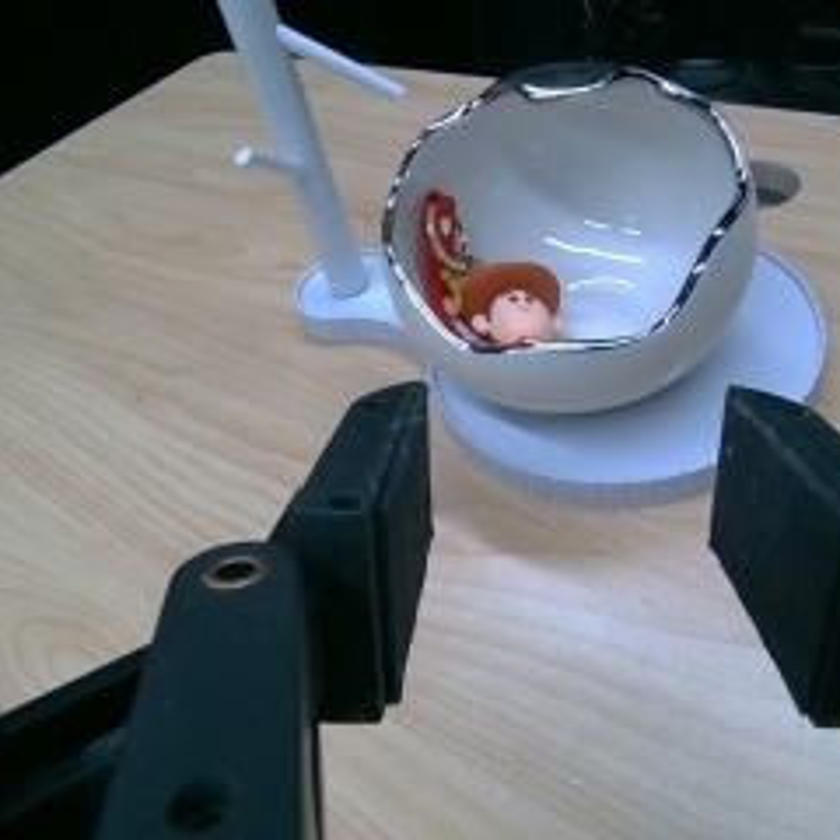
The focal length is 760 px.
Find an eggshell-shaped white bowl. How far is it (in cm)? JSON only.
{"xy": [589, 166], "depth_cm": 32.2}
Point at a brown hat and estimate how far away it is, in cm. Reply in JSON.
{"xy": [495, 278], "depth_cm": 30.2}
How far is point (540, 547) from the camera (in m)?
0.277
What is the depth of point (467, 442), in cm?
30.4
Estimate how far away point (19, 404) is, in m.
0.388
